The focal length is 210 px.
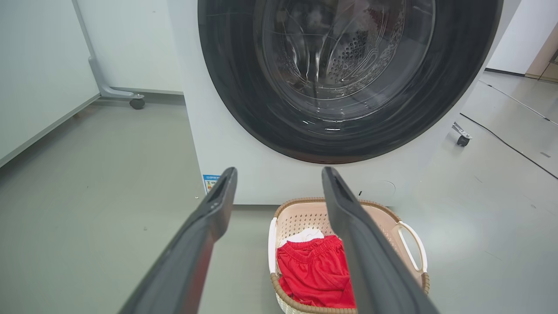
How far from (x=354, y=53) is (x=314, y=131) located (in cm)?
17.1

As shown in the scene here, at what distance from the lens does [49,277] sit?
44.7 cm

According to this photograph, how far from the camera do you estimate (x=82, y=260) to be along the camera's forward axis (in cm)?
48.9

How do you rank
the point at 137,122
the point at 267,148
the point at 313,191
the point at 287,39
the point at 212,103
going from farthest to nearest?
the point at 137,122
the point at 313,191
the point at 267,148
the point at 212,103
the point at 287,39

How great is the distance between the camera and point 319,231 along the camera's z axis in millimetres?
553

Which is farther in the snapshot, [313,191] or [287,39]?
[313,191]

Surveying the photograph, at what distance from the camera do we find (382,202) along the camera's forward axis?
64.8cm

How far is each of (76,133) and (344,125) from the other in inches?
44.28

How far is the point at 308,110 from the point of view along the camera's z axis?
45.0 centimetres

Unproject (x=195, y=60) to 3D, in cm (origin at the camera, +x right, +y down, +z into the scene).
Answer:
(-15.6, -19.7, 38.3)

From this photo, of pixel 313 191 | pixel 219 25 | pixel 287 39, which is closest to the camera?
pixel 219 25

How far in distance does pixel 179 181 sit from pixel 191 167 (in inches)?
3.01

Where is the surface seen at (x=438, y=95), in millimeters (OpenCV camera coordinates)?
(313, -143, 410)

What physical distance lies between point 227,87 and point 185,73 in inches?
3.52

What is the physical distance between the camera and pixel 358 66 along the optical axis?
1.418 ft

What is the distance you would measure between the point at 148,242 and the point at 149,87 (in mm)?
918

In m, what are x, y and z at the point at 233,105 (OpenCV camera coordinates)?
(-0.092, -0.121, 0.411)

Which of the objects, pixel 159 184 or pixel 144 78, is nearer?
pixel 159 184

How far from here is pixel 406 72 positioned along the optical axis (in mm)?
418

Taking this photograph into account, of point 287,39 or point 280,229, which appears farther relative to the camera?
point 280,229

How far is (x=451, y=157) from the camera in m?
1.04

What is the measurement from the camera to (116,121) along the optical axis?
3.261 ft

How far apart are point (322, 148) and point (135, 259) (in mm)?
527
